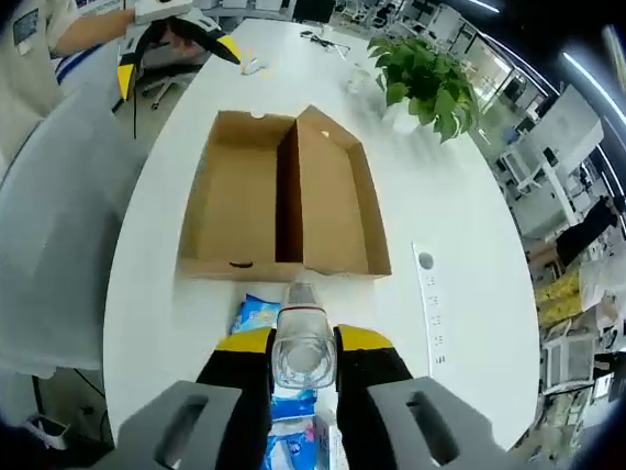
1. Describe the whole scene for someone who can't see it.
A gripper with black and yellow fingers holds a clear container above a long white table in a busy indoor workspace. An open cardboard box, some blue packets and a leafy green plant are on the table. Another gripper is held by someone at the upper left, and more people and furniture are visible in the background.
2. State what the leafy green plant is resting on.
The plant is in a white pot on the white table.
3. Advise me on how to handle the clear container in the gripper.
Grip its sides gently and keep it upright.
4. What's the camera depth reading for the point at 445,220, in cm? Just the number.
52.3
